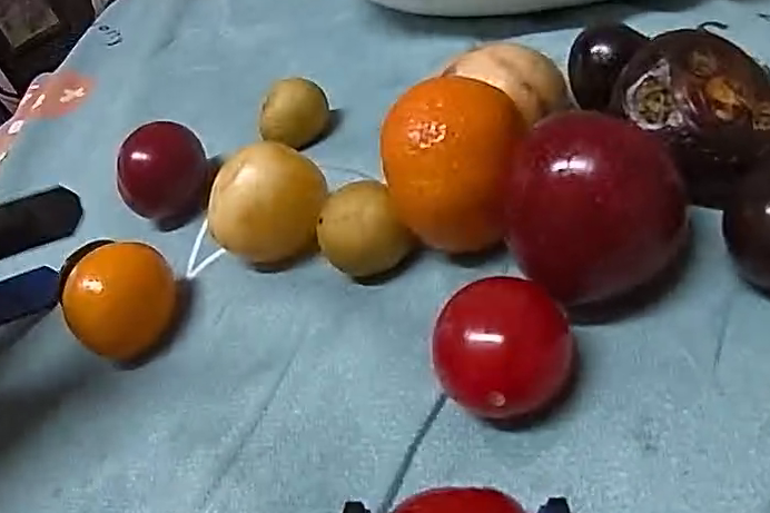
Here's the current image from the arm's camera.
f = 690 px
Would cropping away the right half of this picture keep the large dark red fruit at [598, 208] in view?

No.

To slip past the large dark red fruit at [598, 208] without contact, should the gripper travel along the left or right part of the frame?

Left.

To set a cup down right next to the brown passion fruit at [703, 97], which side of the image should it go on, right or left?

Right.

